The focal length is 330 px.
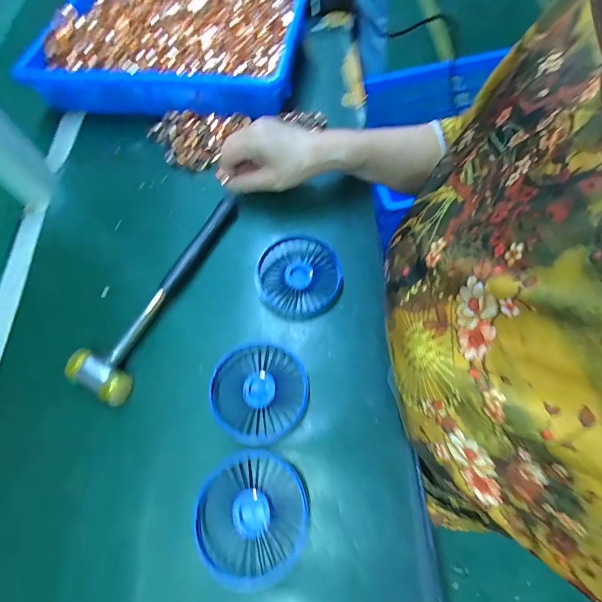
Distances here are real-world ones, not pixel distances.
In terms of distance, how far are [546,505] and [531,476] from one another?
0.01 m

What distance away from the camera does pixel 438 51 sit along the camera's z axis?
6.842ft

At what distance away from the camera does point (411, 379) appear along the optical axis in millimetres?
250

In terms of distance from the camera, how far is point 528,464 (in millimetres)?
179

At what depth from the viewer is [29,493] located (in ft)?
0.97

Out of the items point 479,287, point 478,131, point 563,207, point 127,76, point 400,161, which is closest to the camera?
point 563,207

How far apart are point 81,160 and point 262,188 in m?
0.26

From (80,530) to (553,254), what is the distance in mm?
401

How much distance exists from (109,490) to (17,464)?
8.8 centimetres

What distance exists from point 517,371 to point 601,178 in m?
0.10

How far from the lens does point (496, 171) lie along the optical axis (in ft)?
0.72

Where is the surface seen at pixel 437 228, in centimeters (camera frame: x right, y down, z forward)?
(10.3, -5.4, 25.1)

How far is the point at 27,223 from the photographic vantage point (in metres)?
0.41

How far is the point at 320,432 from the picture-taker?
294 mm

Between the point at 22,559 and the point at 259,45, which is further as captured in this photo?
the point at 259,45

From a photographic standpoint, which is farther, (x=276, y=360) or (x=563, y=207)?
(x=276, y=360)

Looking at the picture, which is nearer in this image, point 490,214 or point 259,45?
point 490,214

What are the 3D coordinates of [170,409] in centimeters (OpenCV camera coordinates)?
(-12.3, 10.3, 31.6)

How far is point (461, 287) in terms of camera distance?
0.21m

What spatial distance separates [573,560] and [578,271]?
0.14 m

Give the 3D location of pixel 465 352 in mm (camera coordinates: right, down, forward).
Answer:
(105, 33, 214)

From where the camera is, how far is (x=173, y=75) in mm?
422

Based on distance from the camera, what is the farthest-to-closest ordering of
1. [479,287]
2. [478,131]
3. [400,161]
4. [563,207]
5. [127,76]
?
[127,76], [400,161], [478,131], [479,287], [563,207]
